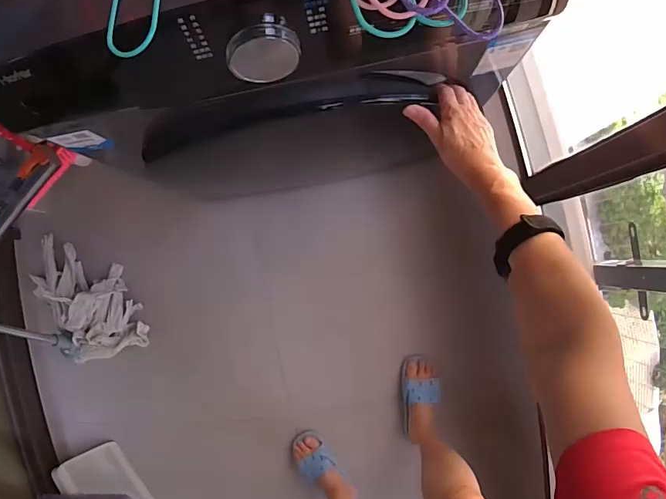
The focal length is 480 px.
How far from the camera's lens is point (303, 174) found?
3.374ft

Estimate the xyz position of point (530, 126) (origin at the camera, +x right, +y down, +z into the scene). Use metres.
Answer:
(0.368, -0.215, 0.805)

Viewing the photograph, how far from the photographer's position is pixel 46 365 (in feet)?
4.105

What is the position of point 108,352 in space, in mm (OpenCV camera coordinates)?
(-570, 289, 1116)

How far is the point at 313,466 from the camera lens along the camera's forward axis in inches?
45.30

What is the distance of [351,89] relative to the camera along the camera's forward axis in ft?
1.601

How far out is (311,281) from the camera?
110.1cm

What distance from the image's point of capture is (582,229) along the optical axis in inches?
33.40

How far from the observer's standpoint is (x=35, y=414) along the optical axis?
118.5 centimetres

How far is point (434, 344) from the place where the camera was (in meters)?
1.115

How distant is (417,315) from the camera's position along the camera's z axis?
3.624 ft
